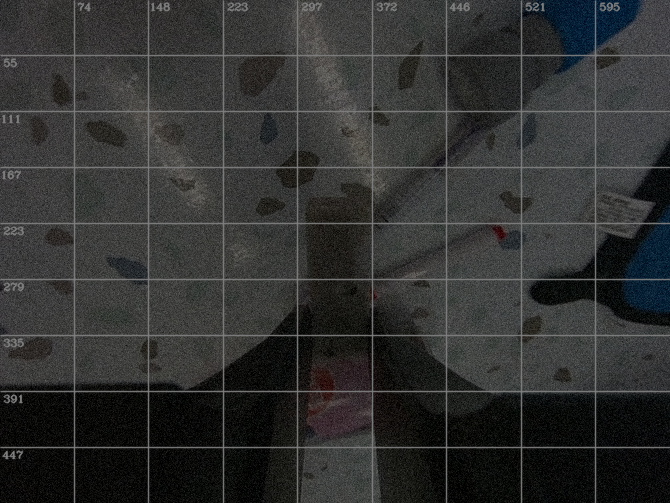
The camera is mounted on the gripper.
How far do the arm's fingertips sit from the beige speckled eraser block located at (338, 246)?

Approx. 3.1 cm

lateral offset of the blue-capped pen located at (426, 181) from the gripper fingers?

3.9 cm to the right

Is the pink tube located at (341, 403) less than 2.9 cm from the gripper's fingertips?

Nope

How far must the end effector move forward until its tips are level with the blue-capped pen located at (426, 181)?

Approx. 6.3 cm

